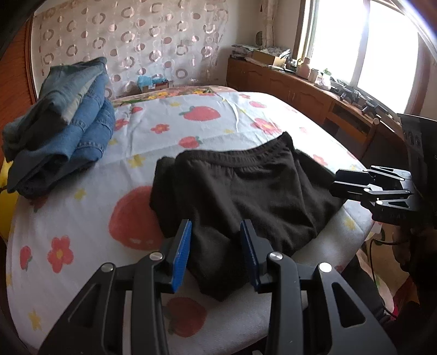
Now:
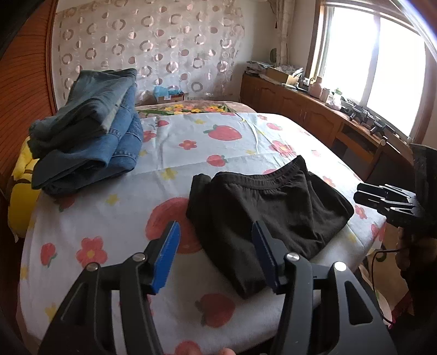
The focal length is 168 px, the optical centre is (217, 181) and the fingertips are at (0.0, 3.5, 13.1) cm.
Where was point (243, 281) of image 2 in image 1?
[214, 281]
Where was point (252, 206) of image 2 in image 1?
[223, 186]
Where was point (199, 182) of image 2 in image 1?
[162, 166]
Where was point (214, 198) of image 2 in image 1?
[177, 182]
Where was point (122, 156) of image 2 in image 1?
[86, 147]
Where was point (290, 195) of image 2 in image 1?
[274, 173]
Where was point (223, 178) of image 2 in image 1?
[187, 155]
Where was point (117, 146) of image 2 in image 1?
[81, 137]
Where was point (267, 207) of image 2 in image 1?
[245, 188]
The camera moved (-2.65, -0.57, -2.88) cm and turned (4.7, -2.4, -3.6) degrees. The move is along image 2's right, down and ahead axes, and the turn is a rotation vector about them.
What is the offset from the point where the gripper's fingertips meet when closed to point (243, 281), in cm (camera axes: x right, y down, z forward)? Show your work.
In image 1: (214, 281)
Lens distortion: too large to triangulate
Depth by eye ≈ 12.2 cm
Right of the camera ≈ 2.2 cm
Down from the camera ≈ 8.4 cm
From the fingertips = (right, down, depth) − fingertips = (2.2, 8.4, 12.2) − (0.0, 3.5, 13.1) = (2.2, 4.9, -0.9) cm
Between the fingers? no
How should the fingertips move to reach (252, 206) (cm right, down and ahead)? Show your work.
In image 1: (223, 186)
Lens distortion: small
Corrected for the turn = (223, 186) rotated by (-4.7, 2.4, 3.6) degrees = (229, 200)
Parallax in x = 229 − 252 = -23 px
Pixels from centre = 229 − 217 = 12 px
Depth = (focal length × move right − pixels from centre × move ahead) / parallax = (168 × (-2.65) − 12 × (-2.88)) / (-23) = (-445.2 − (-34.56)) / (-23) = -410.64 / (-23) = 17.9 cm
Right of the camera ≈ 3.9 cm
Down from the camera ≈ 2.6 cm
From the fingertips = (right, down, depth) − fingertips = (3.9, 2.6, 17.9) − (0.0, 3.5, 13.1) = (3.9, -0.9, 4.8) cm
Between the fingers? no
